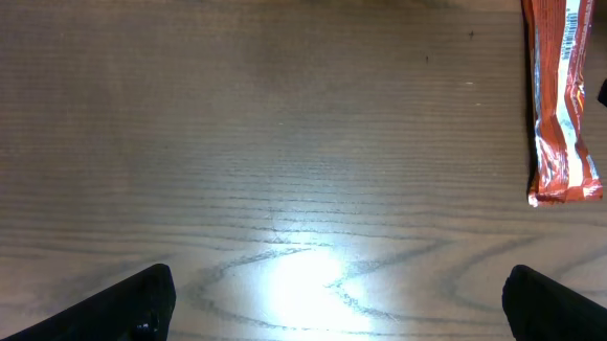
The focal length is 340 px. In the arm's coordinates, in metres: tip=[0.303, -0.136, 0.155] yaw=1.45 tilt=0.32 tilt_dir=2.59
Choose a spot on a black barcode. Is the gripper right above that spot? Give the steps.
Black barcode: pixel (572, 16)
Where the gripper would land: (307, 171)
Gap right in the picture ~ 0.191 m
Gap up in the picture ~ 0.116 m
Picture right, in the arm's axes = (cos(yaw), sin(yaw)) = (cos(1.45), sin(1.45)) = (0.121, 0.993)
Picture up, in the arm's axes = (-sin(yaw), cos(yaw)) = (-0.993, 0.121)
Move = gap right * picture right + gap up * picture up = 0.191 * (0.121, 0.993) + 0.116 * (-0.993, 0.121) = (-0.092, 0.204) m
Target = tip + move = (0.303, -0.136) + (-0.092, 0.204) = (0.211, 0.068) m
Distance to move = sqrt((-0.092)**2 + 0.204**2) = 0.224 m
Lined up (within 0.02 m)? 0.224 >= 0.02, so no
